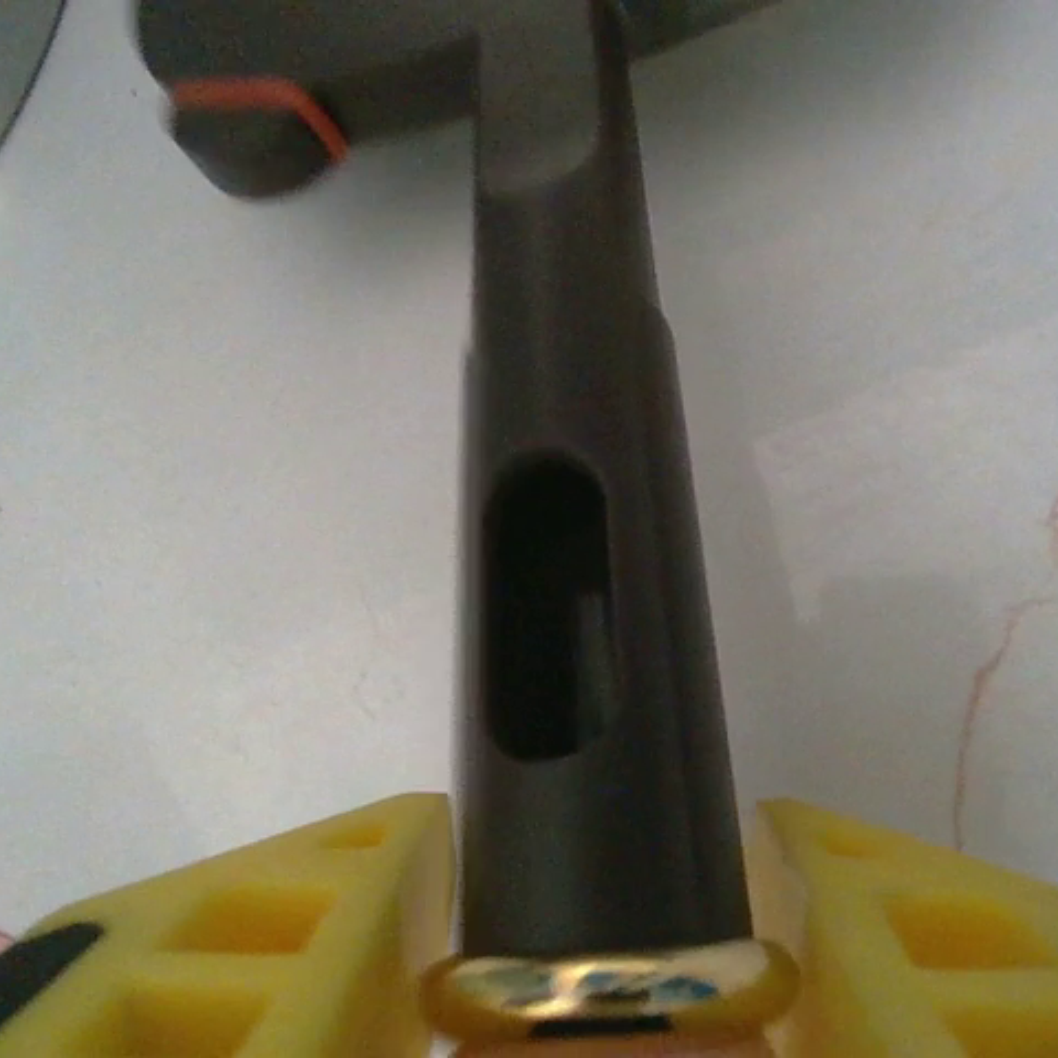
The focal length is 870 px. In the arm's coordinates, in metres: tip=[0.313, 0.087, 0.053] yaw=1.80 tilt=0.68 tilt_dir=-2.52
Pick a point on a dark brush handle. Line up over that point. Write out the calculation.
Dark brush handle: pixel (587, 596)
Where the gripper would land: (605, 839)
Offset right in the image ~ 0.005 m (as if seen from straight overhead; perspective puts the point's pixel left of the landing spot)
Offset up in the image ~ 0.025 m
Image right, in the arm's axes = (cos(yaw), sin(yaw)) = (cos(1.80), sin(1.80)) = (-0.227, 0.974)
Image up, in the arm's axes = (-sin(yaw), cos(yaw)) = (-0.974, -0.227)
Move = offset right * image right + offset up * image up = 0.005 * (-0.227, 0.974) + 0.025 * (-0.974, -0.227) = (-0.025, -0.001) m
Target = tip + move = (0.313, 0.087) + (-0.025, -0.001) = (0.288, 0.086) m
Length of the move = sqrt((-0.025)**2 + (-0.001)**2) = 0.025 m
Lined up to begin with (within 0.02 m)? 0.025 >= 0.02, so no
